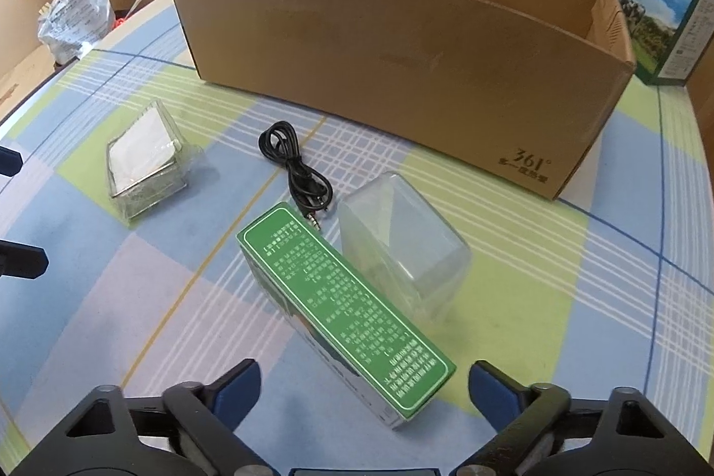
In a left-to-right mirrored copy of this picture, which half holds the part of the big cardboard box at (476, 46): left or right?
left
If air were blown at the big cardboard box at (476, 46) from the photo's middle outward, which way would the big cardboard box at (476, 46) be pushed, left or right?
right
